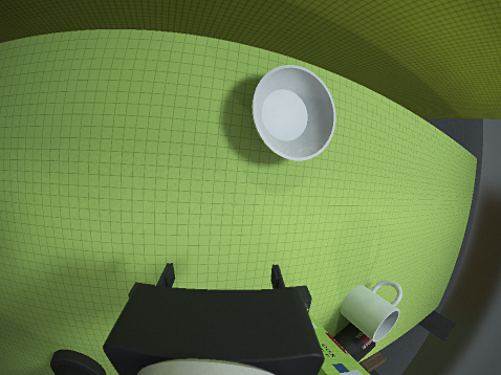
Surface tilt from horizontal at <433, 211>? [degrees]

0

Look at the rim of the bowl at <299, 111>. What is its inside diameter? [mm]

90

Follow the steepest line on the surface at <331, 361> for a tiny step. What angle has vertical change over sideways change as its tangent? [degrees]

90

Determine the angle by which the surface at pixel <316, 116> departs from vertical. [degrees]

42

